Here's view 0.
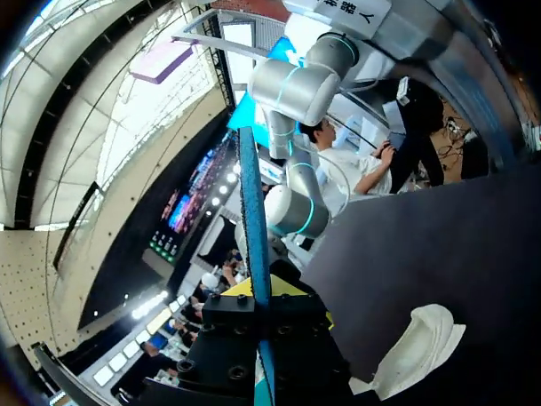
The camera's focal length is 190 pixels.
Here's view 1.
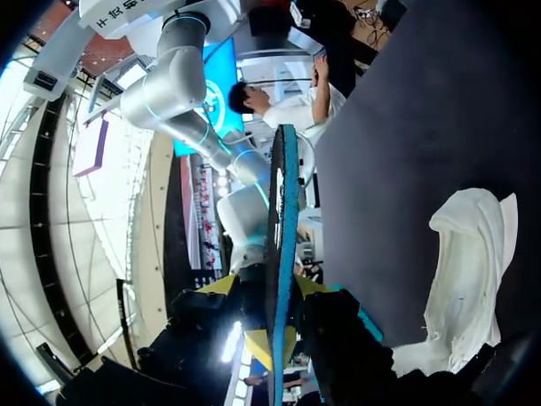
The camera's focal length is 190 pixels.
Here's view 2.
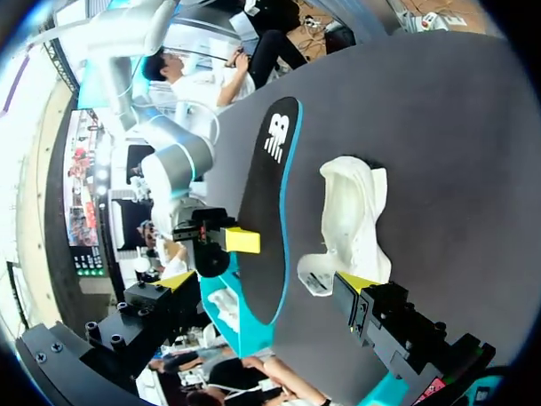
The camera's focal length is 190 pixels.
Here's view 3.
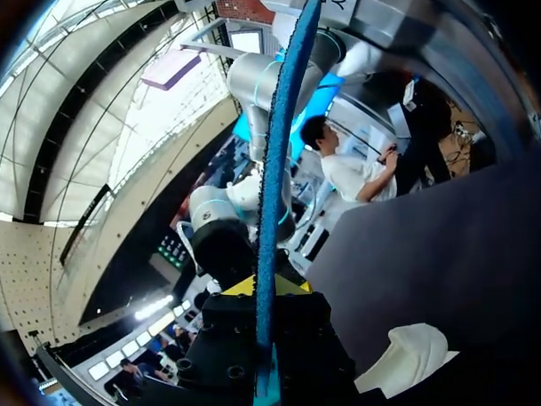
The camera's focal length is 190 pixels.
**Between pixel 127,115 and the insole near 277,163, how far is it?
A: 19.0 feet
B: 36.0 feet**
A

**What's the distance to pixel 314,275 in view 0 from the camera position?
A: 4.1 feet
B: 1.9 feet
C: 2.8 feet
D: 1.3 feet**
C

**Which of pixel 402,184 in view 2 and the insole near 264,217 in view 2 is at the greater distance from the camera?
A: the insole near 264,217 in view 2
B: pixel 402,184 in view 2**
B

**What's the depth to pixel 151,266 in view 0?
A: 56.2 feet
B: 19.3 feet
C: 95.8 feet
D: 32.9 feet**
B

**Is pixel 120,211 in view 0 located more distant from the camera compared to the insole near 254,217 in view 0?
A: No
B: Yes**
B

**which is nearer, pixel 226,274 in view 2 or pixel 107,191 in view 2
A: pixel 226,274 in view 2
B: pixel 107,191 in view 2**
A

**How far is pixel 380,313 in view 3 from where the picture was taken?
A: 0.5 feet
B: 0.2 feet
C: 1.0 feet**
C

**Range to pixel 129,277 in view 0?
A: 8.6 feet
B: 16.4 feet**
B

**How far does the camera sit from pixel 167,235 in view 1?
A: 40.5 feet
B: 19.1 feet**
B

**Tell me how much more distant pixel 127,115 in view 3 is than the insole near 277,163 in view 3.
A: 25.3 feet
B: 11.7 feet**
B

